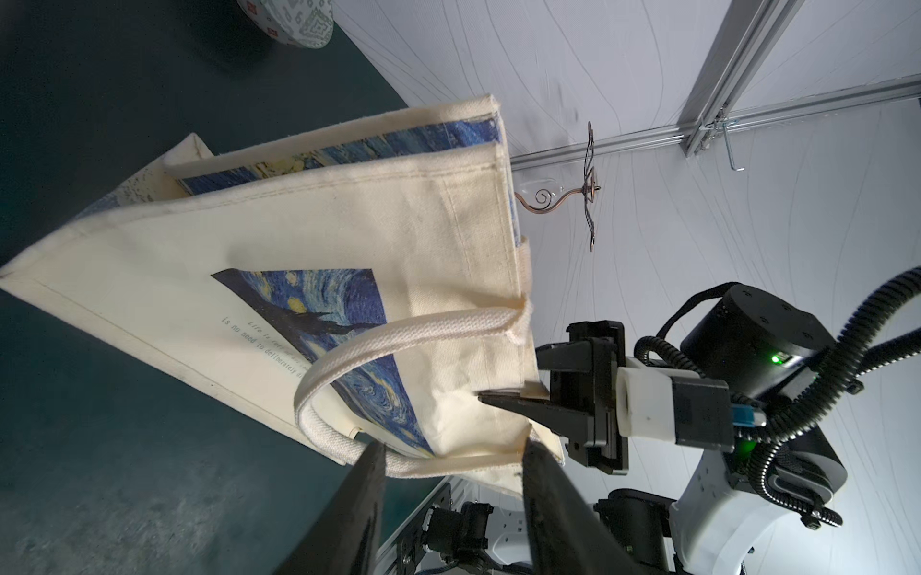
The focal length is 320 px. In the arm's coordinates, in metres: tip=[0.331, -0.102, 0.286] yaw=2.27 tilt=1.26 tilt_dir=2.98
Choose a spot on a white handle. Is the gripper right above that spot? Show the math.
White handle: pixel (484, 322)
Spot straight below the gripper: (51, 408)
Error right in the picture ≈ 0.049 m
Error up in the picture ≈ 0.043 m
Picture right, in the arm's axes = (cos(yaw), sin(yaw)) = (cos(2.27), sin(2.27)) = (-0.644, 0.765)
Picture up, in the arm's axes = (-sin(yaw), cos(yaw)) = (-0.765, -0.644)
Move = error right * picture right + error up * picture up = 0.049 * (-0.644, 0.765) + 0.043 * (-0.765, -0.644) = (-0.064, 0.010) m
Goal = tip + move = (0.331, -0.102) + (-0.064, 0.010) = (0.267, -0.092) m
Distance to move = sqrt((-0.064)^2 + 0.010^2) = 0.065 m
Lined up (within 0.02 m)? 0.065 >= 0.02, so no
